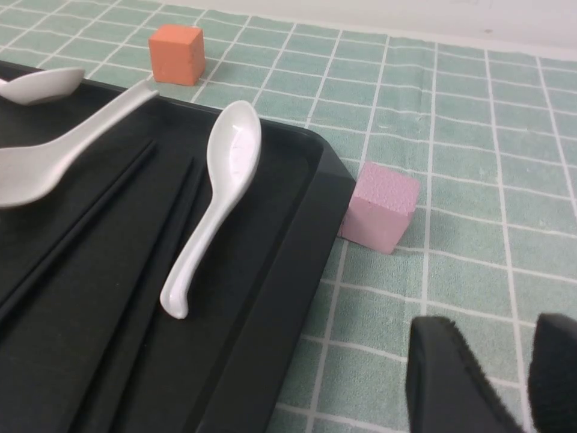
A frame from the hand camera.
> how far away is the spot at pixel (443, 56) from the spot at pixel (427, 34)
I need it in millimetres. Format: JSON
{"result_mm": 49}
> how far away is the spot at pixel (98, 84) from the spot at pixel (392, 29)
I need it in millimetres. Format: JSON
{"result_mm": 299}
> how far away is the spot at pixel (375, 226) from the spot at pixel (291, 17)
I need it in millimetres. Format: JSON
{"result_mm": 333}
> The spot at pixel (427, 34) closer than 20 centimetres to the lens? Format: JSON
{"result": false}
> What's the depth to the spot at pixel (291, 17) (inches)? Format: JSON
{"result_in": 22.1}
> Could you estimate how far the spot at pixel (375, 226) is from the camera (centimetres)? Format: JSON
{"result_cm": 30.7}
